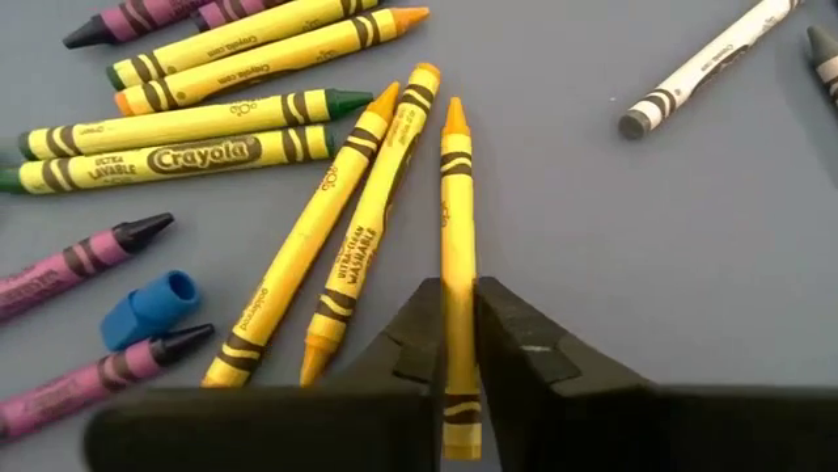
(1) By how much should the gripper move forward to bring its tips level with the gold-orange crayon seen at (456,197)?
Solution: 1.0 cm
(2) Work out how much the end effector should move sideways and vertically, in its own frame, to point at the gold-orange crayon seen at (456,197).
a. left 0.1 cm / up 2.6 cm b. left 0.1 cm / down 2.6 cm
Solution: a
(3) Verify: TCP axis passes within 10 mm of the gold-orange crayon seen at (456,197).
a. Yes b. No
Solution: b
